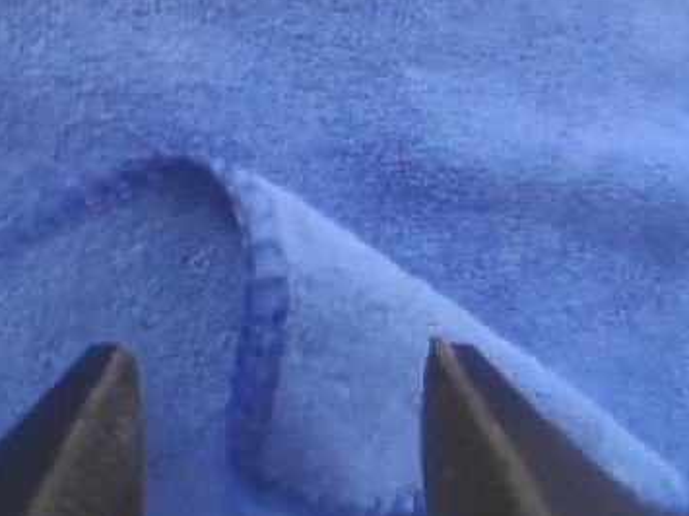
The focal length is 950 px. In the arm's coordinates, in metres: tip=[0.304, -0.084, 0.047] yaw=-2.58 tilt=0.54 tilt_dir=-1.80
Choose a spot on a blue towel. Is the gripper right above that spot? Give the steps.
Blue towel: at (264, 61)
Spot straight below the gripper: (222, 379)
Error right in the image: about 0.011 m
Error up in the image: about 0.048 m
Image right, in the arm's axes = (cos(yaw), sin(yaw)) = (cos(-2.58), sin(-2.58)) = (-0.846, -0.533)
Image up, in the arm's axes = (-sin(yaw), cos(yaw)) = (0.533, -0.846)
Move = error right * image right + error up * image up = 0.011 * (-0.846, -0.533) + 0.048 * (0.533, -0.846) = (0.016, -0.046) m
New position = tip + move = (0.304, -0.084) + (0.016, -0.046) = (0.320, -0.130) m
Length of the move = sqrt(0.016^2 + (-0.046)^2) = 0.049 m
Lined up (within 0.02 m)? 0.049 >= 0.02, so no
